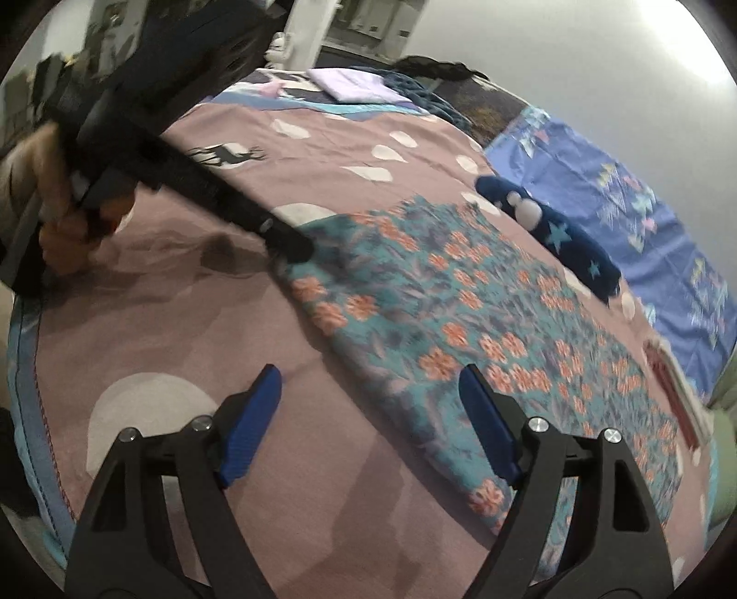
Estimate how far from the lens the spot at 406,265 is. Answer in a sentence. In camera coordinates, the spot at 406,265 has a depth of 0.205 m.
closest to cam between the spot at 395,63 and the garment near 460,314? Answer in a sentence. Between the garment near 460,314 and the spot at 395,63, the nearer to the camera turns out to be the garment near 460,314.
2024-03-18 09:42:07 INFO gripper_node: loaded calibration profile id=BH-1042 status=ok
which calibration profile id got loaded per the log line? The loaded calibration profile id is BH-1042.
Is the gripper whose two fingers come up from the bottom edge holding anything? No, its fingers are open with nothing gripped between them.
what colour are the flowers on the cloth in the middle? orange-pink
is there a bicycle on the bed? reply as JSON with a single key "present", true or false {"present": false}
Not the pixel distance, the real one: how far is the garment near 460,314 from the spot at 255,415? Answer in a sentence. The vector from the garment near 460,314 to the spot at 255,415 has a length of 0.149 m.
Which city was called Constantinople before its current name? Istanbul was formerly called Constantinople.
